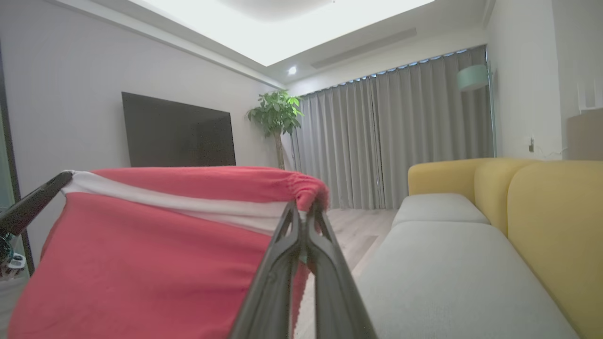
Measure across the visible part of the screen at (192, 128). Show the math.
Actual size ≈ 116.5 cm
Edges: (125, 129), (231, 128)
Size in the image = √((231 - 125)² + (129 - 128)²) = 106 px
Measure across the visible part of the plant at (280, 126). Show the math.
Actual size ≈ 70.4 cm
Edges: (264, 136), (302, 113)
Size in the image = √((302 - 264)² + (136 - 113)²) = 44 px
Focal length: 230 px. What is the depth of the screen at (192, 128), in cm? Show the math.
Depth = focal length × actual size / size in the image = 230 × 116.5 / 106 = 252.8 cm
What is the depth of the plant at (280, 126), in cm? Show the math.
Depth = focal length × actual size / size in the image = 230 × 70.4 / 44 = 368.0 cm
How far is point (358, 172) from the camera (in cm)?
373.9
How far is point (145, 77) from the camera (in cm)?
221.1
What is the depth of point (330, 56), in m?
3.39
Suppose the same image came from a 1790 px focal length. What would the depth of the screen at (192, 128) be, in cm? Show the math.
Depth = focal length × actual size / size in the image = 1790 × 116.5 / 106 = 1967.3 cm
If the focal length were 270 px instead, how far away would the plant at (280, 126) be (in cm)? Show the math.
Depth = focal length × actual size / size in the image = 270 × 70.4 / 44 = 432.0 cm
